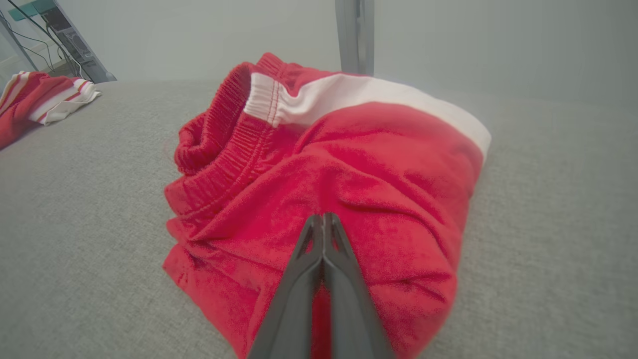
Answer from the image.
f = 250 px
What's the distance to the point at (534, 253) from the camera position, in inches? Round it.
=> about 4 in
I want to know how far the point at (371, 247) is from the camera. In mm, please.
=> about 87 mm
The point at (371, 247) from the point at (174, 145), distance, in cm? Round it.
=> about 20 cm
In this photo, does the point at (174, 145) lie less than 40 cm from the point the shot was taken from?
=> yes
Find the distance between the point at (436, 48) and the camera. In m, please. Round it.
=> about 0.42 m
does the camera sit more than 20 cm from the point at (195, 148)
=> no
